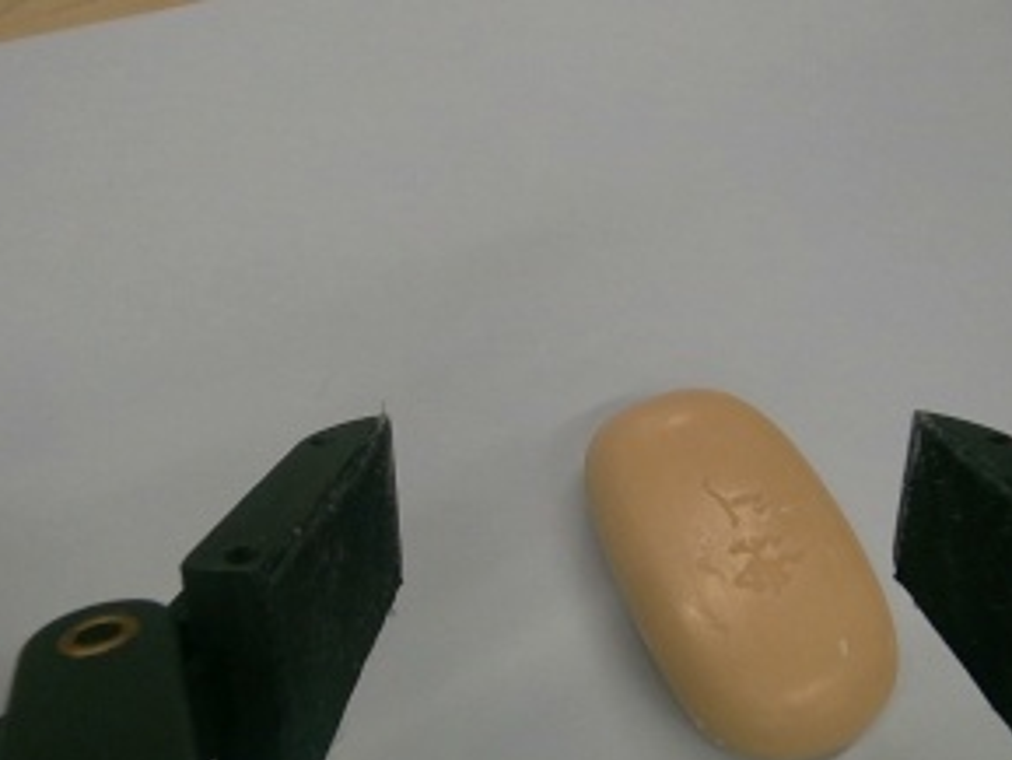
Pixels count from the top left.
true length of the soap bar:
4 in
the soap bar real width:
2 in
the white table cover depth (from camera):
10 in
